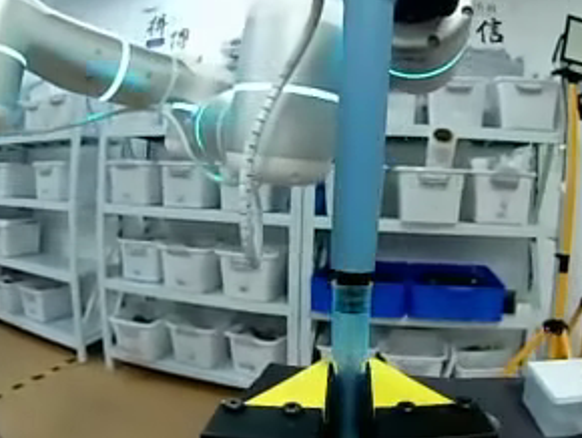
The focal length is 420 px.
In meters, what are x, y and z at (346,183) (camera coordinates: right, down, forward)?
(0.012, -0.007, 0.089)

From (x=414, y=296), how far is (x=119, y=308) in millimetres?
1768

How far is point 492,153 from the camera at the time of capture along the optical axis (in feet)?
6.069

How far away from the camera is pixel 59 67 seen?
0.484 m

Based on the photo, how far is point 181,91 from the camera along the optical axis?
0.646 m

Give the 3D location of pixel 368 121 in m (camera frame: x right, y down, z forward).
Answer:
(0.016, -0.020, 0.086)

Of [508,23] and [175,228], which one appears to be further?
[175,228]

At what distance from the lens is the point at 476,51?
2.117 metres

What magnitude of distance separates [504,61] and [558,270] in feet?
4.180

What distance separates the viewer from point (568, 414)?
419mm

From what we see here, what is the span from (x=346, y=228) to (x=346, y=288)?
0.015m

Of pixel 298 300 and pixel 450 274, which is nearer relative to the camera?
pixel 298 300

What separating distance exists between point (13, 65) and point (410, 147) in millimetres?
1983

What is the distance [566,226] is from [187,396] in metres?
1.987

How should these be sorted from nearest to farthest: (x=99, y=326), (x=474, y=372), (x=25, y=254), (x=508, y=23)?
(x=474, y=372), (x=508, y=23), (x=99, y=326), (x=25, y=254)

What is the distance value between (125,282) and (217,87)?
1.834 metres

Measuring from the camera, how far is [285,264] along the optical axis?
209.5 cm

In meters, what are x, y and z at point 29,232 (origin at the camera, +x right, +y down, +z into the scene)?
(-2.000, 0.110, 2.770)

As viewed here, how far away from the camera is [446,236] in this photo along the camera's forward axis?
222.5cm

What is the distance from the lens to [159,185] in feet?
7.280

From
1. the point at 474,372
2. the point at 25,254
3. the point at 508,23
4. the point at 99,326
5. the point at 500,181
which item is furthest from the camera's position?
the point at 25,254

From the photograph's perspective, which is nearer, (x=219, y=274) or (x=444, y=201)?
(x=444, y=201)

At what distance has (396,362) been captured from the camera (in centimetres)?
181.3
